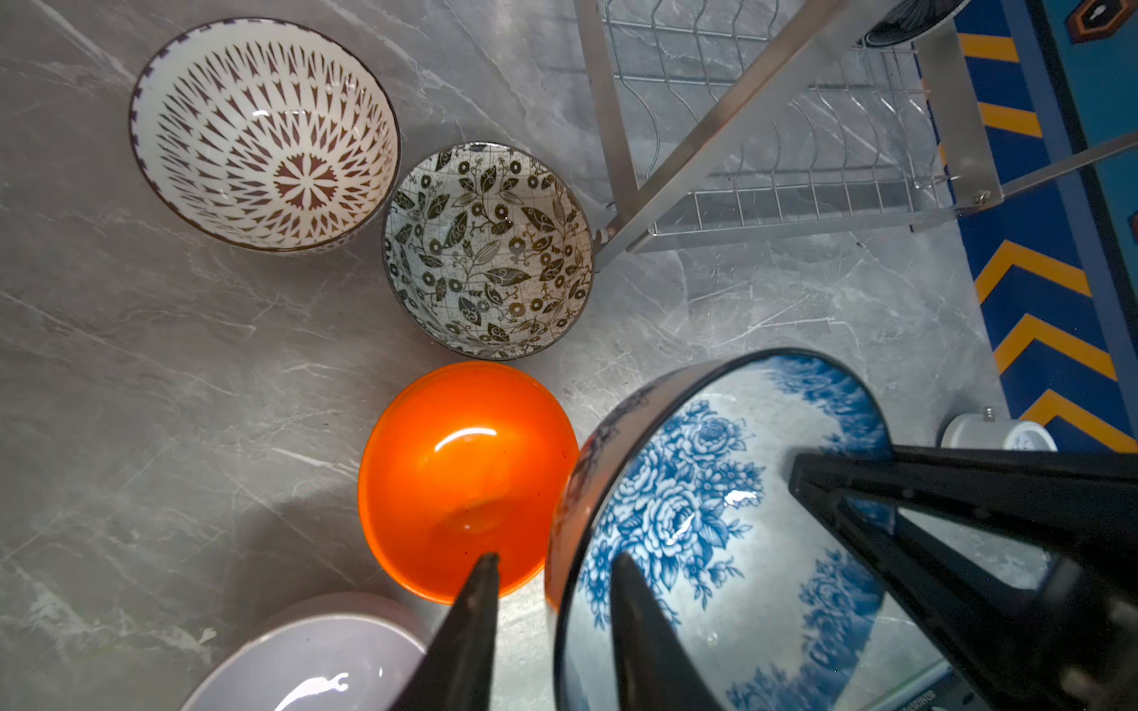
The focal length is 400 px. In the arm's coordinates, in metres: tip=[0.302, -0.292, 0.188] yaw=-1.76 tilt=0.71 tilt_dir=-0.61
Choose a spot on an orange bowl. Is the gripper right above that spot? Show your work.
Orange bowl: at (461, 474)
Spot straight below the gripper: (557, 574)
Error right in the picture ≈ -0.007 m
Error up in the picture ≈ 0.005 m
Picture right, in the arm's axes = (cos(yaw), sin(yaw)) = (cos(-1.76), sin(-1.76)) = (-0.188, -0.982)
Picture up, in the arm's axes = (-sin(yaw), cos(yaw)) = (0.982, -0.188)
Move = error right × picture right + error up × picture up = -0.007 × (-0.188, -0.982) + 0.005 × (0.982, -0.188) = (0.006, 0.006) m
Goal = tip + move = (0.302, -0.292) + (0.006, 0.006) = (0.308, -0.286) m
Distance to move = √(0.006² + 0.006²) = 0.008 m
Lined up (within 0.02 m)? 0.008 < 0.02, so yes
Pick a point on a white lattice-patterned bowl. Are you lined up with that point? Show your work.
White lattice-patterned bowl: at (264, 135)
Spot straight below the gripper: (557, 574)
Error right in the picture ≈ -0.123 m
Error up in the picture ≈ 0.186 m
Picture right, in the arm's axes = (cos(yaw), sin(yaw)) = (cos(-1.76), sin(-1.76)) = (-0.188, -0.982)
Picture up, in the arm's axes = (-sin(yaw), cos(yaw)) = (0.982, -0.188)
Move = error right × picture right + error up × picture up = -0.123 × (-0.188, -0.982) + 0.186 × (0.982, -0.188) = (0.206, 0.086) m
Goal = tip + move = (0.302, -0.292) + (0.206, 0.086) = (0.508, -0.206) m
Distance to move = √(0.206² + 0.086²) = 0.223 m
Lined up (within 0.02 m)? 0.223 ≥ 0.02, so no
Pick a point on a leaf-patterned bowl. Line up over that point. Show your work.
Leaf-patterned bowl: at (486, 252)
Spot straight below the gripper: (557, 574)
Error right in the picture ≈ 0.005 m, ignoring height (the point only appears left of the landing spot because of the viewpoint)
Error up in the picture ≈ 0.138 m
Picture right, in the arm's axes = (cos(yaw), sin(yaw)) = (cos(-1.76), sin(-1.76)) = (-0.188, -0.982)
Picture up, in the arm's axes = (-sin(yaw), cos(yaw)) = (0.982, -0.188)
Move = error right × picture right + error up × picture up = 0.005 × (-0.188, -0.982) + 0.138 × (0.982, -0.188) = (0.135, -0.031) m
Goal = tip + move = (0.302, -0.292) + (0.135, -0.031) = (0.437, -0.323) m
Distance to move = √(0.135² + (-0.031)²) = 0.139 m
Already lined up (within 0.02 m)? 0.139 ≥ 0.02, so no
